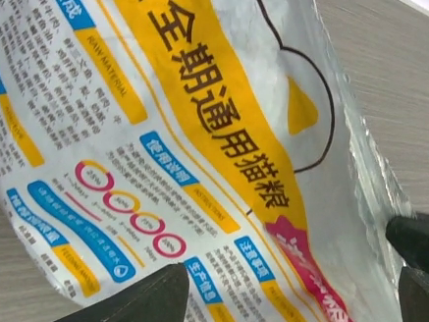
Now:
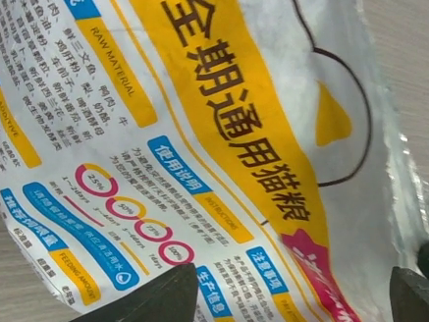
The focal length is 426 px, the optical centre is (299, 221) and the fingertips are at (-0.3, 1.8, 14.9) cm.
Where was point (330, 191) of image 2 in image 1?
[305, 176]
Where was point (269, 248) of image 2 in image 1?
[255, 237]
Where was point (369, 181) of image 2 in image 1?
[336, 161]
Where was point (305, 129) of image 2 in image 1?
[279, 119]
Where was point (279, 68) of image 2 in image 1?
[252, 66]
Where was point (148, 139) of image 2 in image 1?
[140, 135]
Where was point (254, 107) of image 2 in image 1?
[232, 101]
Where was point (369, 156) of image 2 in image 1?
[334, 138]
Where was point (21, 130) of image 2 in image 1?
[25, 132]
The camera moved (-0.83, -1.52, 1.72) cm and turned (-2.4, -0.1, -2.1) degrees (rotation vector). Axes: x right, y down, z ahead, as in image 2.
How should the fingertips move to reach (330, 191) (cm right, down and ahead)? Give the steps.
In image 1: (305, 176)
Lens distortion: small
Without the rotation = (305, 176) rotated by (2.4, 0.1, 2.1) degrees = (308, 158)
Shift in y = 158 - 191 = -33 px
Pixels from centre = 158 - 221 = -63 px
Depth = (focal length * move down - pixels from centre * move ahead) / shift = (426 * (-1.52) - (-63) * 1.72) / (-33) = (-647.52 - (-108.36)) / (-33) = -539.16 / (-33) = 16.3 cm
Right of the camera = (x - centre x) * depth / focal length = (330 - 299) * 16.3 / 426 = 1.2 cm
Down from the camera = (y - centre y) * depth / focal length = (191 - 221) * 16.3 / 426 = -1.1 cm
Offset = (right, down, depth) - fingertips = (1.2, -1.1, 16.3) - (-0.3, 1.8, 14.9) = (1.5, -2.9, 1.4) cm
Between the fingers? no
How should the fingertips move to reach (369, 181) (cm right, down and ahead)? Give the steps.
In image 1: (336, 161)
Lens distortion: small
Without the rotation = (336, 161) rotated by (2.4, 0.1, 2.1) degrees = (340, 144)
Shift in y = 144 - 181 = -37 px
Pixels from centre = 144 - 221 = -77 px
Depth = (focal length * move down - pixels from centre * move ahead) / shift = (426 * (-1.52) - (-77) * 1.72) / (-37) = (-647.52 - (-132.44)) / (-37) = -515.08 / (-37) = 13.9 cm
Right of the camera = (x - centre x) * depth / focal length = (369 - 299) * 13.9 / 426 = 2.3 cm
Down from the camera = (y - centre y) * depth / focal length = (181 - 221) * 13.9 / 426 = -1.3 cm
Offset = (right, down, depth) - fingertips = (2.3, -1.3, 13.9) - (-0.3, 1.8, 14.9) = (2.6, -3.1, -1.0) cm
Between the fingers? no
